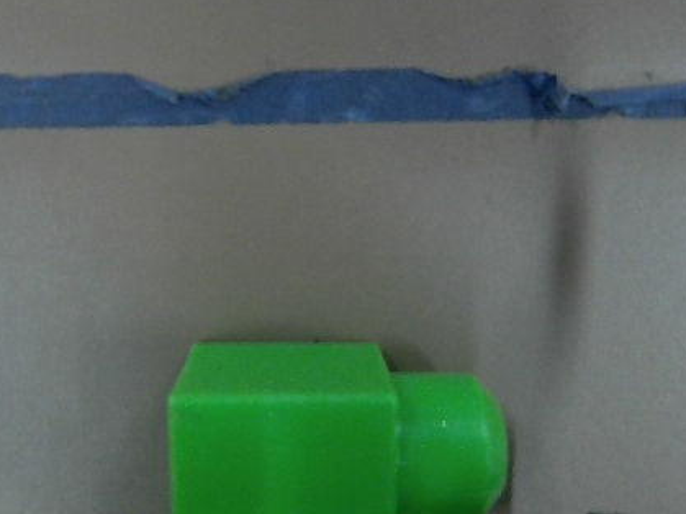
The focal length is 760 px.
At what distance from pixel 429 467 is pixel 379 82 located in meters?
0.07

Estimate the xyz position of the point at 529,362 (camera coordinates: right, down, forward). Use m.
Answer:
(0.038, 0.022, 0.158)

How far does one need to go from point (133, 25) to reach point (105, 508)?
0.10 m

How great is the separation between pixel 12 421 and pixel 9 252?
35 millimetres

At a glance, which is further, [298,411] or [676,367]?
[676,367]

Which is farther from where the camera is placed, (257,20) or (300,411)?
(257,20)

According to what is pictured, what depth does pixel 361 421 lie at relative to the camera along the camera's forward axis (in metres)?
0.12

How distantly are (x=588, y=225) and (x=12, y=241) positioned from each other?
4.50 inches

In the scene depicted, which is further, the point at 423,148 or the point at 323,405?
the point at 423,148

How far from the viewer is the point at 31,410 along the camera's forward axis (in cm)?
15.4

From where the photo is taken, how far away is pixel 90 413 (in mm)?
155

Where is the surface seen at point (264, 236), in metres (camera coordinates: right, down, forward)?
(-0.016, -0.004, 0.151)

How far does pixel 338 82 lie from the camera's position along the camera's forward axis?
14.6 cm

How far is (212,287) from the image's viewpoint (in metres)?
0.15

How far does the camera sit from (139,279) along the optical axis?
15.1 cm

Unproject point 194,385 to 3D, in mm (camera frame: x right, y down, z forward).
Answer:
(-25, 22, 128)

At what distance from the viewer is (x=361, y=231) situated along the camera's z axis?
152 millimetres

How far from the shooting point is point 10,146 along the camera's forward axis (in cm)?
14.5

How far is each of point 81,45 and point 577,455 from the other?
0.426 feet

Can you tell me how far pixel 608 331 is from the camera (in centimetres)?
15.8

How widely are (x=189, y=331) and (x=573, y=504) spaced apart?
90mm
